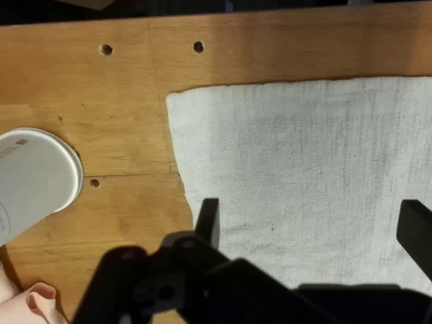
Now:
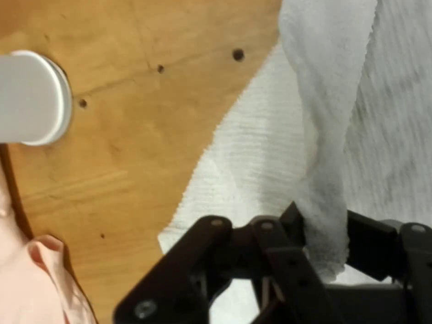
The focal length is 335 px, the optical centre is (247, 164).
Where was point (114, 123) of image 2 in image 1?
[126, 204]
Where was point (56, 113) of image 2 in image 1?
[71, 191]
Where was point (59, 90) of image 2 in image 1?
[75, 172]
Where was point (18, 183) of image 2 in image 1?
hidden
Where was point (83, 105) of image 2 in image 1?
[95, 184]
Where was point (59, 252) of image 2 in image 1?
[54, 299]
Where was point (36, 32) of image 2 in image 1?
[48, 111]
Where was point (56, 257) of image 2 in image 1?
[53, 304]
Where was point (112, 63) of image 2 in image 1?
[133, 158]
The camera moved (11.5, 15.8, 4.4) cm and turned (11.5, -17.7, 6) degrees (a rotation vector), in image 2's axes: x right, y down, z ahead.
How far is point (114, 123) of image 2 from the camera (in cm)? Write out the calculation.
Same point in image 1: (126, 204)
Lens distortion: small
Without the rotation = (126, 204) rotated by (-11.5, 17.7, -6) degrees = (240, 278)
Parallax in y = 278 − 123 = 155 px
Pixels from centre = 278 − 164 = 114 px
Depth = (focal length × move down − pixels from centre × move ahead) ÷ parallax = (335 × 15.8 − 114 × 4.4) ÷ 155 = (5293 − 501.6) ÷ 155 = 4791.4 ÷ 155 = 30.9 cm
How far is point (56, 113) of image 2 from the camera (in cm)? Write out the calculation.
Same point in image 1: (71, 191)
Lens distortion: small
Without the rotation = (71, 191) rotated by (-11.5, 17.7, -6) degrees = (191, 267)
Parallax in y = 267 − 113 = 154 px
Pixels from centre = 267 − 164 = 103 px
Depth = (focal length × move down − pixels from centre × move ahead) ÷ parallax = (335 × 15.8 − 103 × 4.4) ÷ 154 = (5293 − 453.2) ÷ 154 = 4839.8 ÷ 154 = 31.4 cm
